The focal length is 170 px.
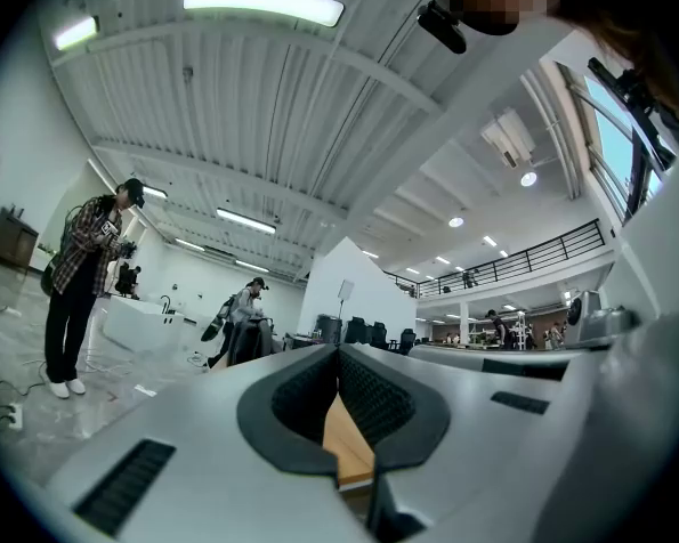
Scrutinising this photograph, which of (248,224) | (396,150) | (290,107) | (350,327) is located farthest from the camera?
(350,327)

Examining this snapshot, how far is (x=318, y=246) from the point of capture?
4.19 metres

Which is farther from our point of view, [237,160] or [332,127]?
[237,160]

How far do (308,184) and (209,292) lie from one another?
191.46 inches

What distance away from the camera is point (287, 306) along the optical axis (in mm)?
5262

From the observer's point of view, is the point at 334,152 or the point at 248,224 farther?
the point at 248,224

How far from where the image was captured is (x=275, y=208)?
9.967 ft

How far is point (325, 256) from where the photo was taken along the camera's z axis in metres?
4.21

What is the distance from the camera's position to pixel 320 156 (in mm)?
1948

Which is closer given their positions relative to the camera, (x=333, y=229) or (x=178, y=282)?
(x=333, y=229)

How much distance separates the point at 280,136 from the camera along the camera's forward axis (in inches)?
65.89

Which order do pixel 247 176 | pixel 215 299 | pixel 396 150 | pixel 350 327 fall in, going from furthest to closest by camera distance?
pixel 215 299
pixel 350 327
pixel 247 176
pixel 396 150

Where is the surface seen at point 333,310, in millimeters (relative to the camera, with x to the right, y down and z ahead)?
(-134, 933, 4022)

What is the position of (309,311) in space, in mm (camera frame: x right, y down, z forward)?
(-650, 896, 3723)

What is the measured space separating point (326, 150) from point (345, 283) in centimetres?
249.8

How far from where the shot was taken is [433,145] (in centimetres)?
133.5

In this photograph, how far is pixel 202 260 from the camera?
4880 mm

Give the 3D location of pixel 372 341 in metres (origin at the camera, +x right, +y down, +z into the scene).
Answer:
(0.824, 1.760, 4.127)

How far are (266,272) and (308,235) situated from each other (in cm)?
234.3

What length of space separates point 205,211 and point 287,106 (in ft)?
11.13

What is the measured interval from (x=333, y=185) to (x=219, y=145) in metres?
1.77

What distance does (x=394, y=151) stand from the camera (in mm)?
1737

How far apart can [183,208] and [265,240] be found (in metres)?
2.35
